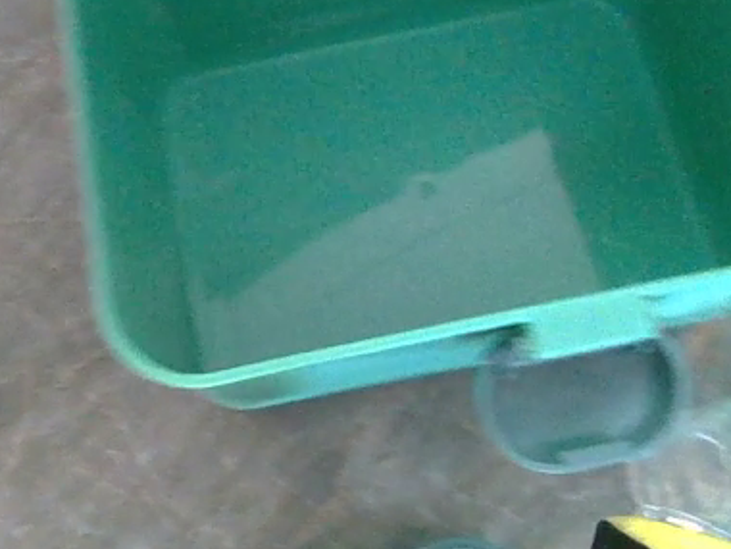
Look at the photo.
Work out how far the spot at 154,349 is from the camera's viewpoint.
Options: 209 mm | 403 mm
209 mm
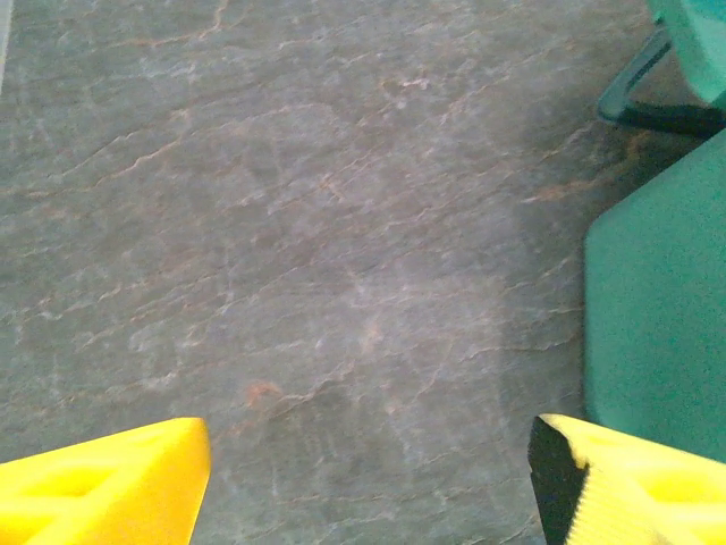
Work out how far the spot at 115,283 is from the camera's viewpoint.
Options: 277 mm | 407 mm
277 mm
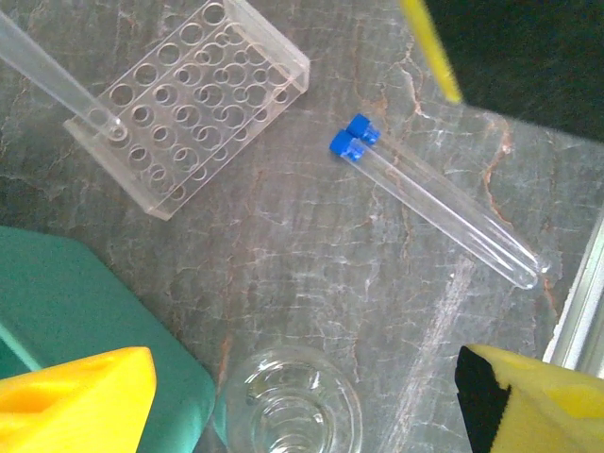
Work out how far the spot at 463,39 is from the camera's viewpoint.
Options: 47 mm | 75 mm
75 mm
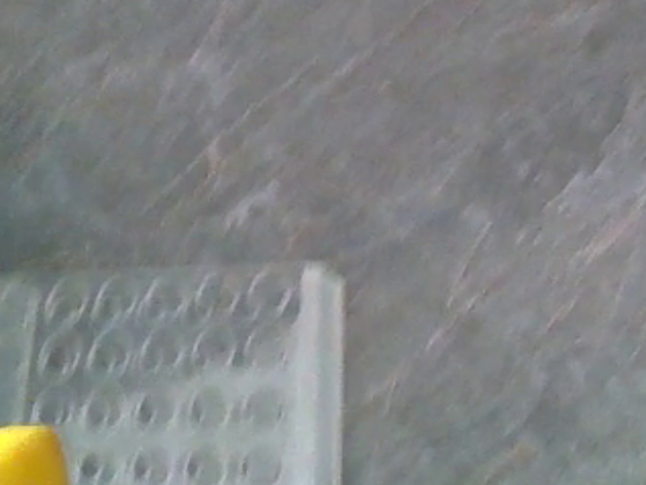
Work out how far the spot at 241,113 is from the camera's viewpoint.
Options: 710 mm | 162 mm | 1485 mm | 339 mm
339 mm
